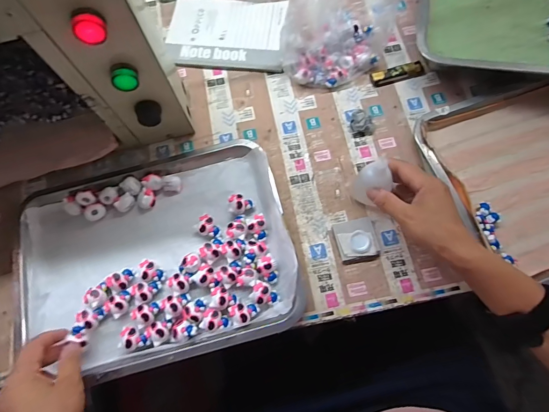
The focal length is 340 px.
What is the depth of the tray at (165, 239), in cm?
44.0
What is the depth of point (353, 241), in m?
0.432
